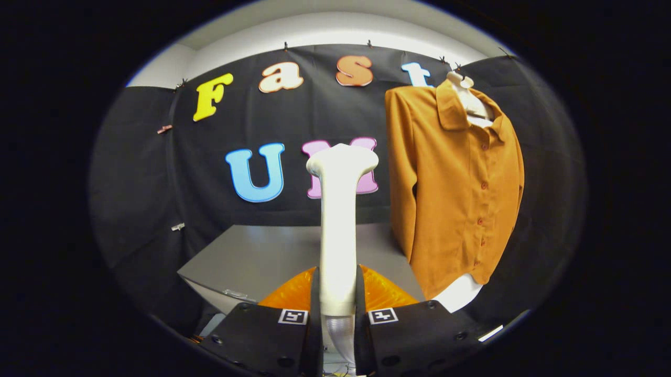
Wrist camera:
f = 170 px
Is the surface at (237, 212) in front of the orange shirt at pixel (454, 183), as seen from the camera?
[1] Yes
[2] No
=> 2
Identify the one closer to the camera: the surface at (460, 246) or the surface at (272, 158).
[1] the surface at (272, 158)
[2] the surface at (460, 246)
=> 2
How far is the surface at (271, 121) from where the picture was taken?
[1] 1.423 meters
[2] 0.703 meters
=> 2
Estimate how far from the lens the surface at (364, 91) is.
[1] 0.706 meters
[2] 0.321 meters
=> 1
